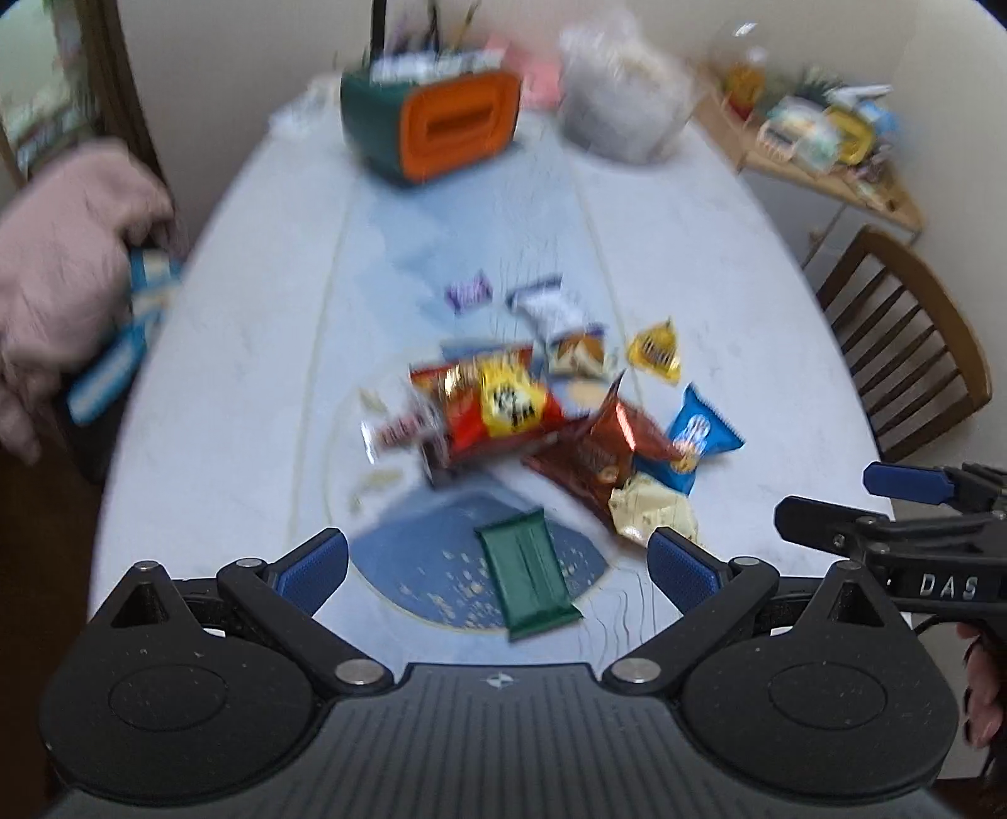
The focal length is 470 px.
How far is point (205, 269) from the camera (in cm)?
44.4
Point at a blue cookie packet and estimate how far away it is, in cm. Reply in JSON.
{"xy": [699, 434], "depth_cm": 35.9}
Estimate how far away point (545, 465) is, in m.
0.365
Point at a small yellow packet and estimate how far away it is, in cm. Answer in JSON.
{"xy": [658, 350], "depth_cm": 41.6}
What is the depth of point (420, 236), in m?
0.492
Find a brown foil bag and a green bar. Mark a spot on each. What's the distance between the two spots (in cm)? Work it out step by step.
Brown foil bag: at (603, 441), depth ≈ 32.8 cm
Green bar: at (525, 582), depth ≈ 32.5 cm
Gap across the image ≈ 11.5 cm
Depth gap = 32.8 − 32.5 = 0.3 cm
Distance = √(gap across the image² + depth gap²) = √(11.5² + 0.3²) = 11.5 cm
